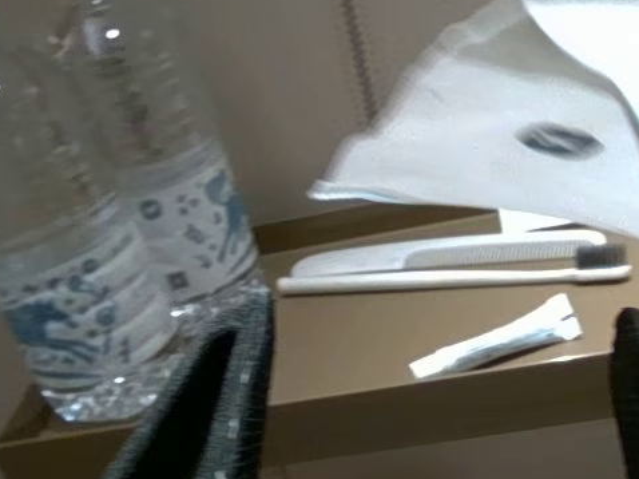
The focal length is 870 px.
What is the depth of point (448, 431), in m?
0.347
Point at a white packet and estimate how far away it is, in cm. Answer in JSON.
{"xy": [547, 325], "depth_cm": 35.4}
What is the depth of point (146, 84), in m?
0.384
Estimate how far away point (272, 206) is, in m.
0.512
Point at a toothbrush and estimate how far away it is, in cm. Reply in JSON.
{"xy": [600, 261], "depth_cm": 39.3}
